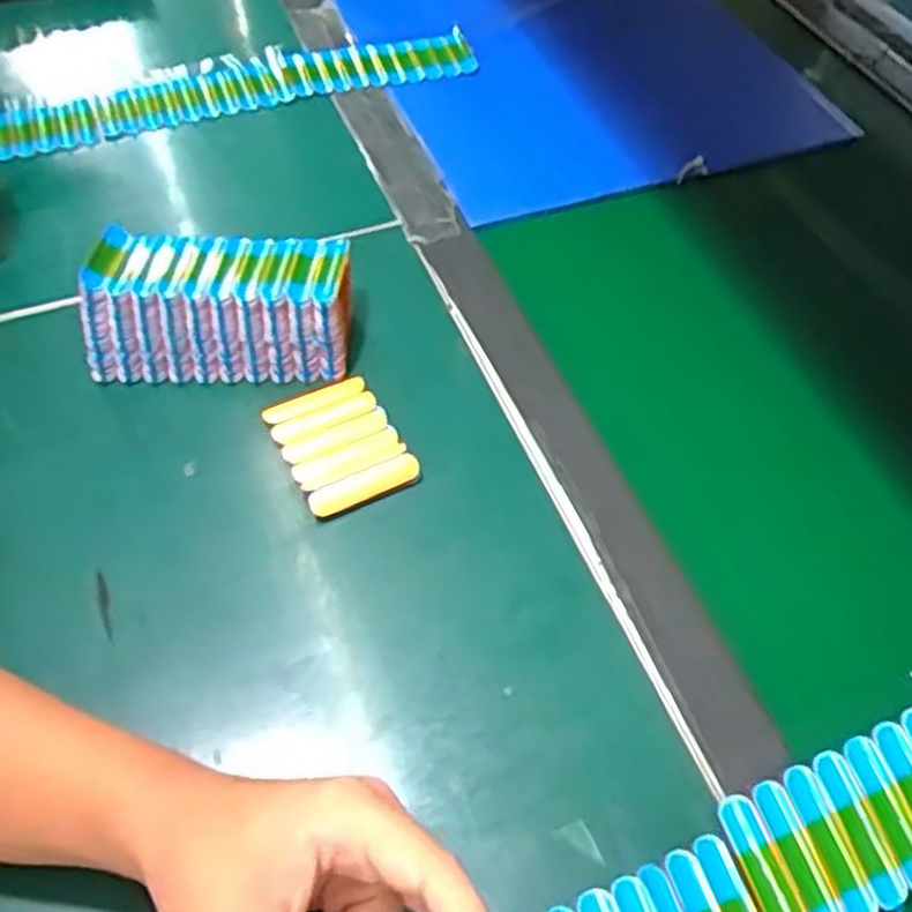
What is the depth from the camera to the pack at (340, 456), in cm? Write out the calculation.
Edges: (315, 389), (372, 501)
True span across the view ~ 7.2 cm
Span in the image = sqrt((372 - 315)**2 + (501 - 389)**2) = 126 px
Focal length ~ 920 px
Distance = focal length * true span / span in the image = 920 * 7.2 / 126 = 52.6 cm
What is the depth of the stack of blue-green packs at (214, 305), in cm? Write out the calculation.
Edges: (79, 305), (351, 305)
True span across the view ~ 16.8 cm
Span in the image = 351 - 79 = 272 px
Distance = focal length * true span / span in the image = 920 * 16.8 / 272 = 56.8 cm
